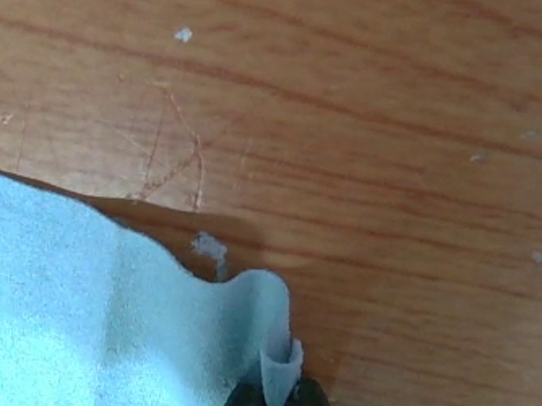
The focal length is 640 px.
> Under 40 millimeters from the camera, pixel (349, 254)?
no
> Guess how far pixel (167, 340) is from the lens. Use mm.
93 millimeters
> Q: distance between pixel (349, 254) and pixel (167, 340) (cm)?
3.0 centimeters
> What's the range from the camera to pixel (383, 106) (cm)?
7.5 centimeters
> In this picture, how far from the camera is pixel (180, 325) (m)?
0.091 meters
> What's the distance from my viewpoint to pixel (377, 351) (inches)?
3.6 inches
